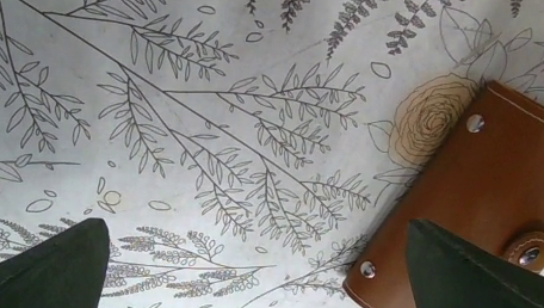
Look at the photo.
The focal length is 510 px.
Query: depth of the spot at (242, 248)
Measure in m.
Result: approximately 0.203m
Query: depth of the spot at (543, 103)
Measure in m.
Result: approximately 0.201m
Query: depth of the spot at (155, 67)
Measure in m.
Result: approximately 0.154m
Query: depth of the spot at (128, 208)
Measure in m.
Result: approximately 0.179m
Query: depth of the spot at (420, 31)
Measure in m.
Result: approximately 0.170m
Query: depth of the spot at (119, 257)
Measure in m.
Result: approximately 0.190m
